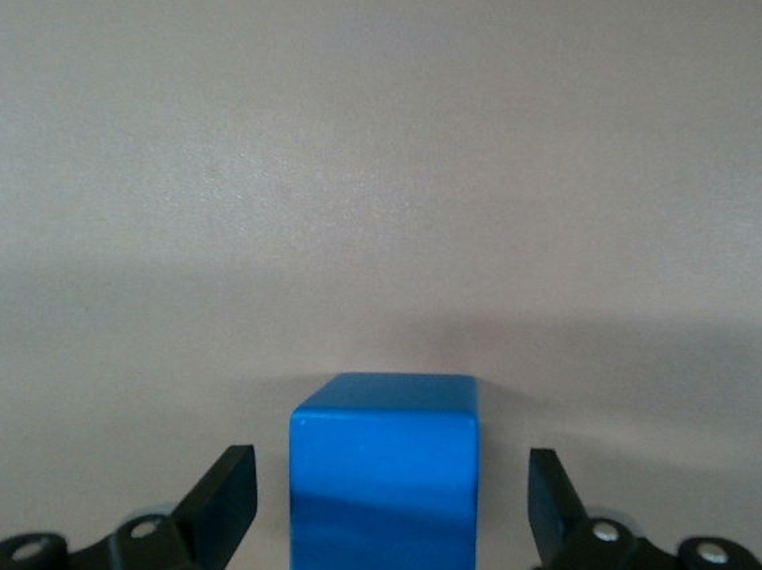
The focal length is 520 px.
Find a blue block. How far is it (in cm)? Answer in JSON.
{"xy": [385, 478], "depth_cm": 13.8}
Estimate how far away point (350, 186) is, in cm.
18.6
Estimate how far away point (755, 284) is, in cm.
17.8
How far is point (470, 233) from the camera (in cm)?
18.4
